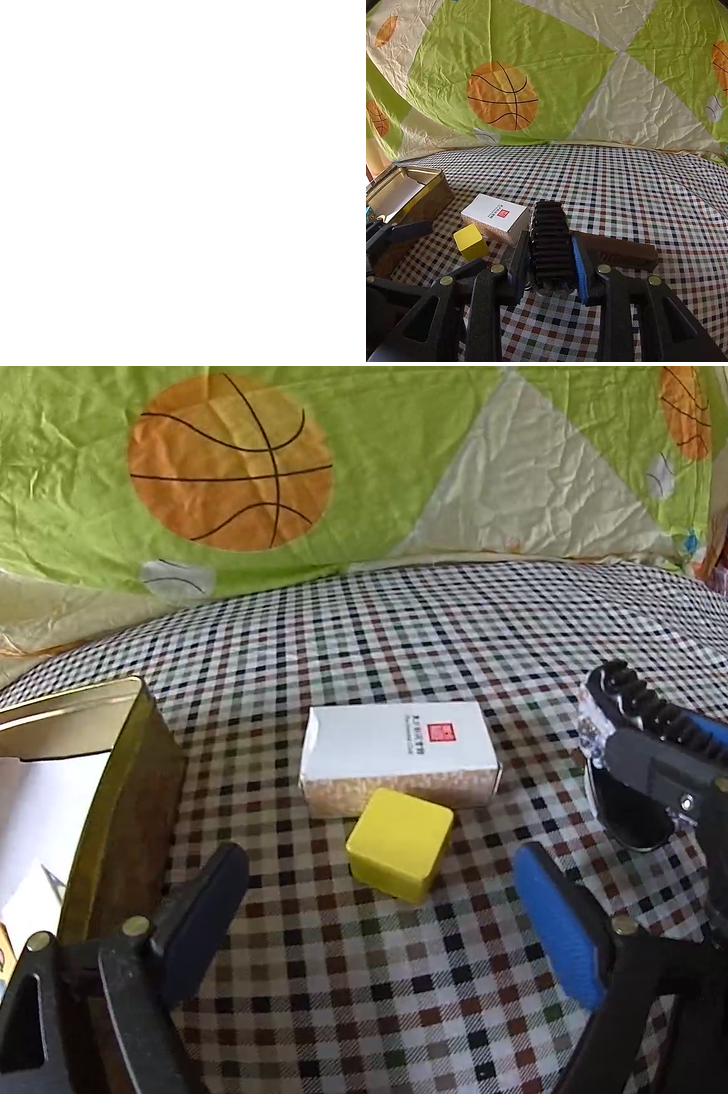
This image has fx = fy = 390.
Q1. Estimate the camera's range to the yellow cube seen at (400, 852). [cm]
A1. 11.6

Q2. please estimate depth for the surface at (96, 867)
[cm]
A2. 9.1

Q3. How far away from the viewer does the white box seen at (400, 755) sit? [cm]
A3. 14.5

